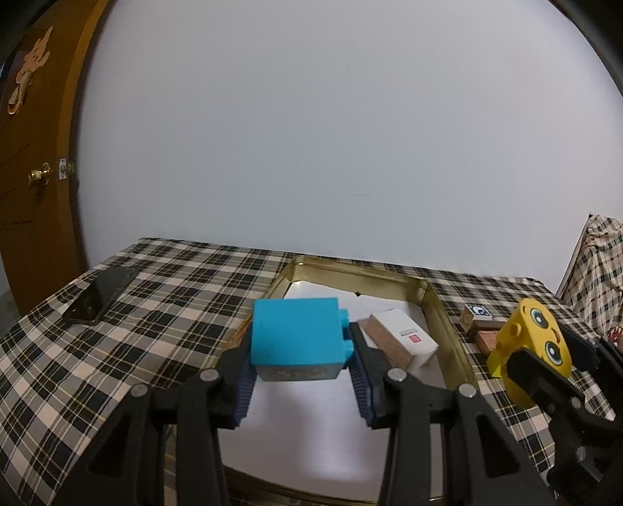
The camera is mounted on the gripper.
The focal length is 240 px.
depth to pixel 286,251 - 51.8 cm
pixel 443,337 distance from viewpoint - 22.7 cm
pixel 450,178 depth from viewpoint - 44.2 cm
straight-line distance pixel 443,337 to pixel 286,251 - 36.6 cm
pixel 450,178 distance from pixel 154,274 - 60.3 cm
